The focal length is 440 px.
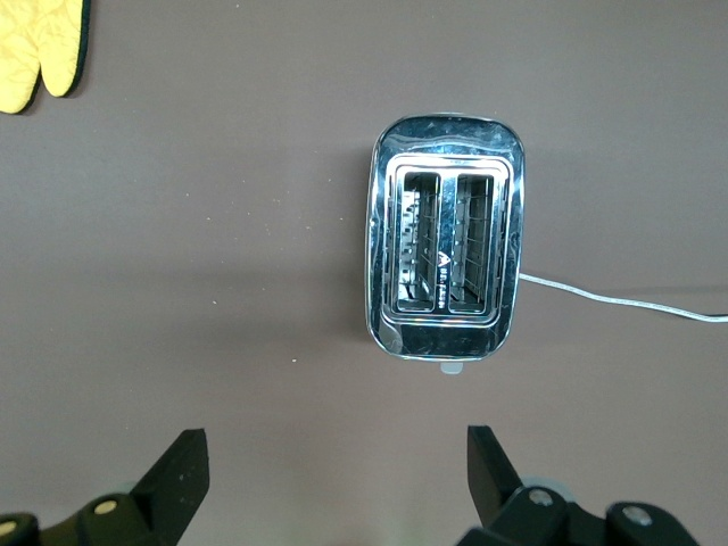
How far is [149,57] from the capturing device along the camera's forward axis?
58.5 centimetres

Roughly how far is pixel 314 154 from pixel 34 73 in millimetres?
388

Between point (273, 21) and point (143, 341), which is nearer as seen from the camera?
point (273, 21)

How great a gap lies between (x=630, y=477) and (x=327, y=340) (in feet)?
1.635

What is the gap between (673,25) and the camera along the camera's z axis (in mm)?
560

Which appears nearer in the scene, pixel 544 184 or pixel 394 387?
pixel 544 184

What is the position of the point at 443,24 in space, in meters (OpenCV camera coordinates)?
(0.099, -0.326, 0.568)

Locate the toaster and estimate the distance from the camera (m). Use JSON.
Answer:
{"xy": [446, 254], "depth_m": 0.434}

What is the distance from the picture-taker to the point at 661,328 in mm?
617

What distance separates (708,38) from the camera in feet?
1.839

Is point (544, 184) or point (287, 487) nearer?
point (544, 184)

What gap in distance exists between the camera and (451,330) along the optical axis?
44.3cm

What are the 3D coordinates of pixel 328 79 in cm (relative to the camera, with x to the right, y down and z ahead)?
(-5.1, -26.0, 58.3)

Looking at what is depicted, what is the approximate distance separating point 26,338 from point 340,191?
51.5 centimetres

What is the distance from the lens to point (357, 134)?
59.2 cm

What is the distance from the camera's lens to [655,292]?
61.0 cm

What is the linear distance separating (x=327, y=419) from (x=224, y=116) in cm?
45.2

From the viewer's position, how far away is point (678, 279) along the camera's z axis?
1.991 ft
